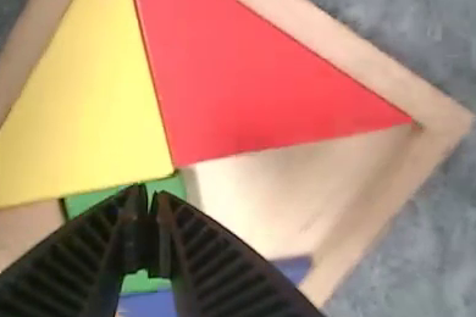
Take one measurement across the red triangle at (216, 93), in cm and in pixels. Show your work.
Real size ≈ 4.7 cm
Endpoints: (172, 159), (266, 21)
Size in pixels = √((266 - 172)² + (159 - 21)²) = 167 px
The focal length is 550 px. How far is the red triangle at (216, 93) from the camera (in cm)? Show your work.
Depth = focal length × real size / size in pixels = 550 × 4.7 / 167 = 15.5 cm
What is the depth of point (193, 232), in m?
0.11
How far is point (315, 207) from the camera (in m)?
0.17
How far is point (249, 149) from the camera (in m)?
0.16
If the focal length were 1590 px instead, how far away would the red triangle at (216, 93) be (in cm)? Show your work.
Depth = focal length × real size / size in pixels = 1590 × 4.7 / 167 = 44.7 cm
